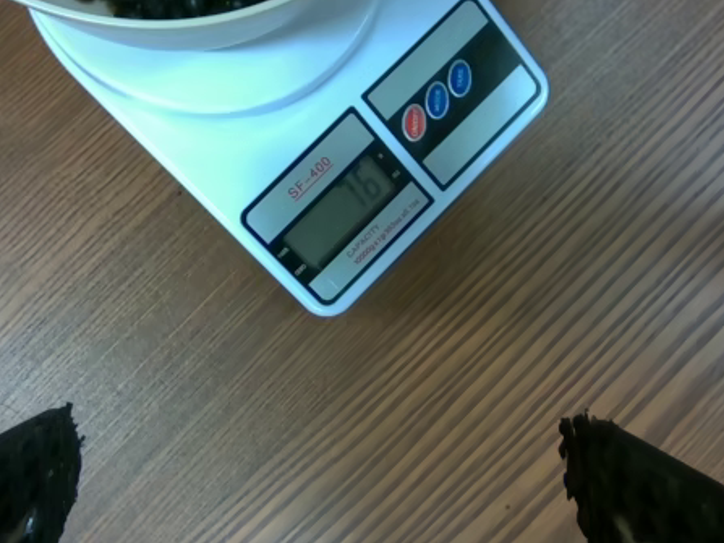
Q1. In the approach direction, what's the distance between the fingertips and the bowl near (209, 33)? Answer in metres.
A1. 0.082 metres

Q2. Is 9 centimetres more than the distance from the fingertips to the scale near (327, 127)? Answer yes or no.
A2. no

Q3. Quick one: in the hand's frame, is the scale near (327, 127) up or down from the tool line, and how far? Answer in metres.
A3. 0.024 metres up

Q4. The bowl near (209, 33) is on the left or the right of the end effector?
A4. left

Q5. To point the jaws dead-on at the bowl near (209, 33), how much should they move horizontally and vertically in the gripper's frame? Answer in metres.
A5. 0.033 metres left; 0.064 metres up

